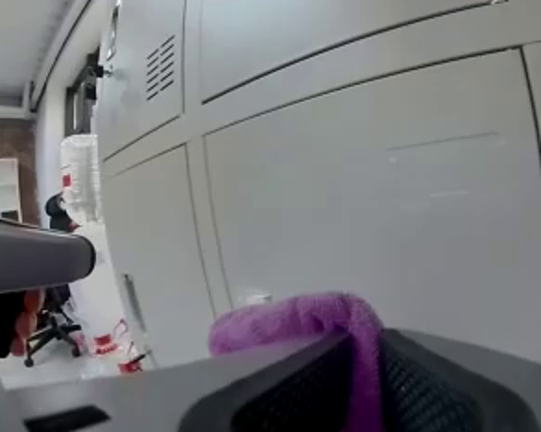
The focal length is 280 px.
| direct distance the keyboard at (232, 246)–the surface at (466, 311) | not in the image |
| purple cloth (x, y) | (364, 431) |
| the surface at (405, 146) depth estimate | 14.4 centimetres |
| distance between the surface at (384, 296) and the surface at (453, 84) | 13.9 centimetres |
